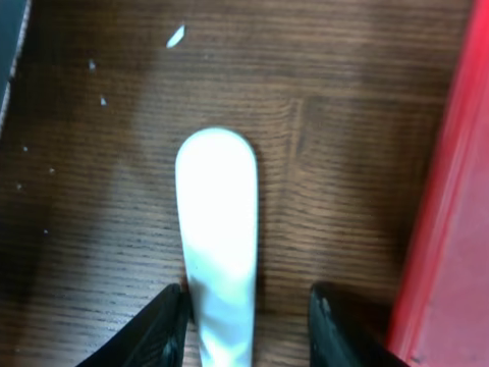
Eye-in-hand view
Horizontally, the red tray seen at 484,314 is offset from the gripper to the right.
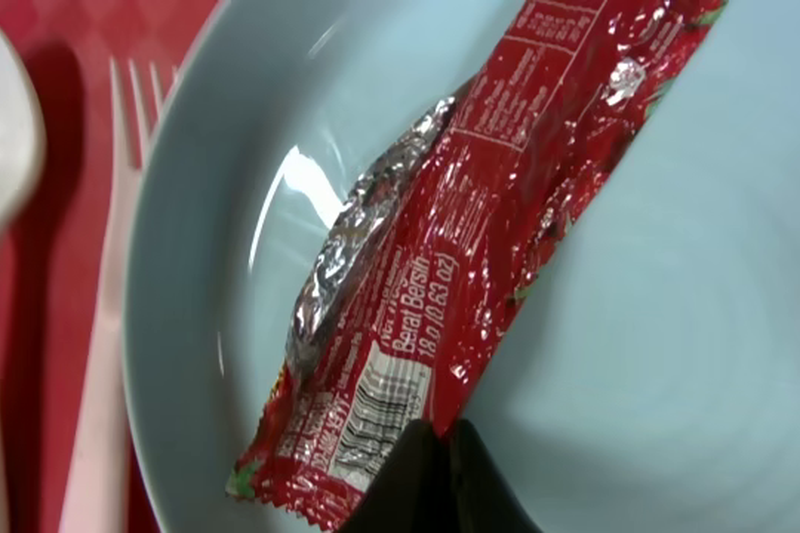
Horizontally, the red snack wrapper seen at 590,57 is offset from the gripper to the right.
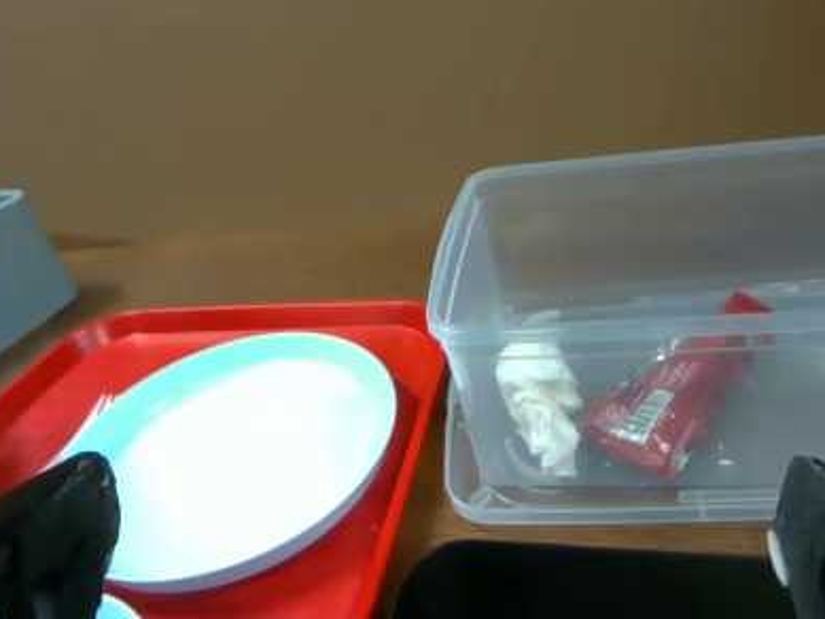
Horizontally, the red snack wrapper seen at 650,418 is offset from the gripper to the right.
